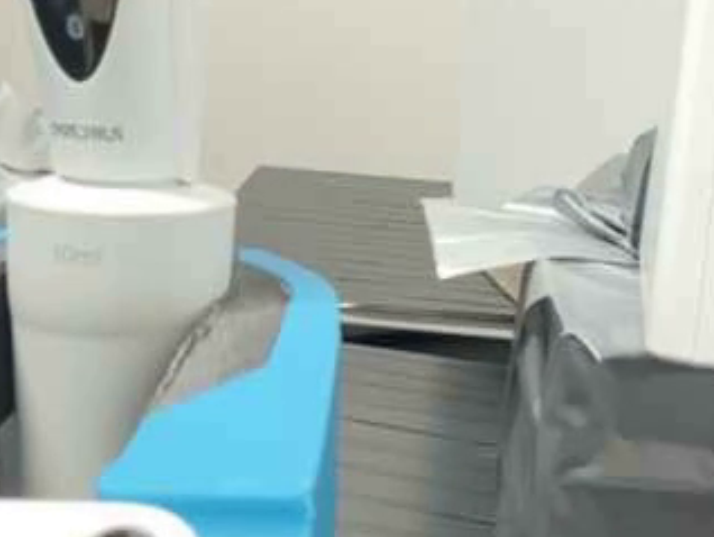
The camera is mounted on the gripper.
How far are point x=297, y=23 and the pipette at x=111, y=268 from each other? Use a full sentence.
distance from point x=297, y=23 to the pipette at x=111, y=268 is roughly 99.0 cm
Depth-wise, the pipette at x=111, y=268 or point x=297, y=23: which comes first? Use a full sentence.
Measured from the camera, the closer of the pipette at x=111, y=268 and point x=297, y=23 is the pipette at x=111, y=268.
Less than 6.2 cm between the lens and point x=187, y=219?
no
